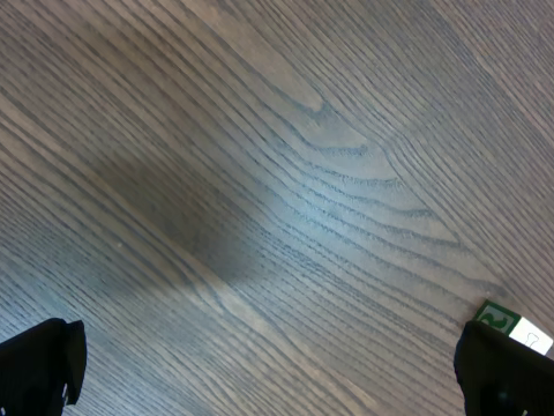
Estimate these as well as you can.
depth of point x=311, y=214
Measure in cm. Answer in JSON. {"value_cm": 23.9}
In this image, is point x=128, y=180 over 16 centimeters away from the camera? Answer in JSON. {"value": true}
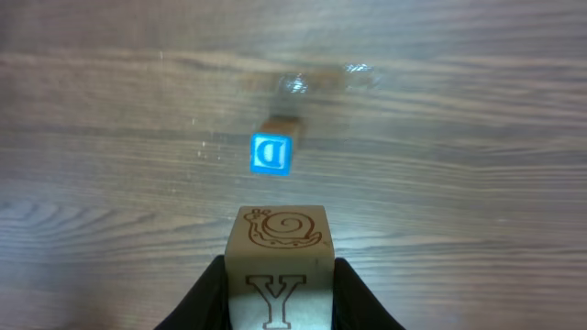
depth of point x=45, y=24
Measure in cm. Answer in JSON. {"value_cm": 27.4}
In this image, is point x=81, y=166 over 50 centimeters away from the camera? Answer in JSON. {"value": false}
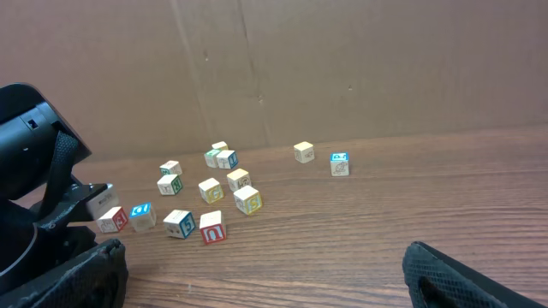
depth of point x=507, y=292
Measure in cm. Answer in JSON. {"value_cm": 6.0}
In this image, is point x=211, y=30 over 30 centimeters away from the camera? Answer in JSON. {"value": true}
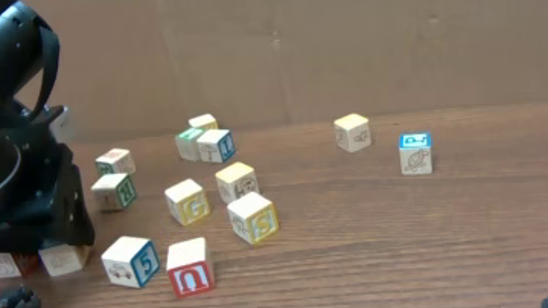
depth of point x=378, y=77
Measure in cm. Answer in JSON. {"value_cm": 60.3}
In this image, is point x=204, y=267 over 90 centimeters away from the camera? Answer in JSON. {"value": false}
